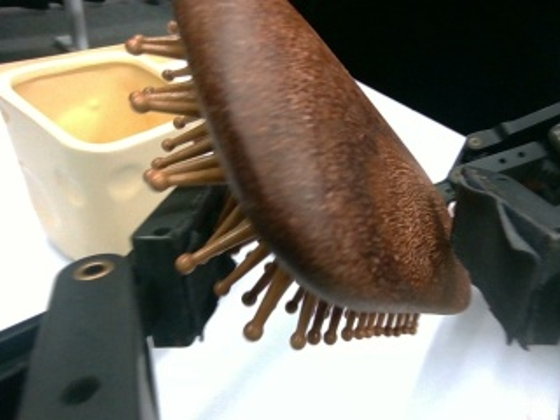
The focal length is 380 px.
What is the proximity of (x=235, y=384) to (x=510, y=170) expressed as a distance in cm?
18.8

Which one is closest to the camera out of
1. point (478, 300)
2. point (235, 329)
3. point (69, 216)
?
point (69, 216)

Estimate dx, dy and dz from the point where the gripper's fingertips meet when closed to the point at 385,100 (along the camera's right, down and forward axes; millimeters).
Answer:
(138, -153, 429)

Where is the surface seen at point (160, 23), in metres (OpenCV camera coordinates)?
(-0.675, -1.060, 2.224)

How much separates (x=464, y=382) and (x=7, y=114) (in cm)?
30.6

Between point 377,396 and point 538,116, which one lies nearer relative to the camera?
point 538,116

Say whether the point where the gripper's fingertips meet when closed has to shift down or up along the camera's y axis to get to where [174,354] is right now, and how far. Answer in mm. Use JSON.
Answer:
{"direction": "down", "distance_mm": 88}

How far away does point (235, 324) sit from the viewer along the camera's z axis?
0.25m

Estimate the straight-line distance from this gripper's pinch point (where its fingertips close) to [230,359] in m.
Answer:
0.16

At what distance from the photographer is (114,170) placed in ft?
0.60

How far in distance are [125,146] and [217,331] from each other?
126 millimetres

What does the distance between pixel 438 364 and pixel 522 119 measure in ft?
0.55

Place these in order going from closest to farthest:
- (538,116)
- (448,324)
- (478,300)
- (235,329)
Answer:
(538,116) → (235,329) → (448,324) → (478,300)

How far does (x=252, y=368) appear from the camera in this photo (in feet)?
0.75

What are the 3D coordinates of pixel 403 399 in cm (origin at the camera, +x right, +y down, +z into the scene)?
(7.7, 11.8, 22.9)

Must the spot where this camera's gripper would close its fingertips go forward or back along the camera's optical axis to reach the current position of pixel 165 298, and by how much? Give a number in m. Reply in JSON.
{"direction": "back", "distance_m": 0.024}

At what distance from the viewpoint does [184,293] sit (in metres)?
0.08

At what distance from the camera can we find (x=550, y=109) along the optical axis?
18.1cm

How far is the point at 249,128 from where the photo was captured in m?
0.06

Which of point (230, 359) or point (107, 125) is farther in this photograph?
point (107, 125)

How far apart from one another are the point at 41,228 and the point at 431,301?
269mm

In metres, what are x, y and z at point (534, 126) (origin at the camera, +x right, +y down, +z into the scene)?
(0.128, -0.042, 0.179)

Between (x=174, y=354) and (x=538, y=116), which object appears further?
(x=174, y=354)

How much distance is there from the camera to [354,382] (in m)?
0.23

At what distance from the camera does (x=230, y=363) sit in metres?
0.23

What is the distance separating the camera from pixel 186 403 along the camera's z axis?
20.9 centimetres

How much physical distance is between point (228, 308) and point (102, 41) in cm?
205.2
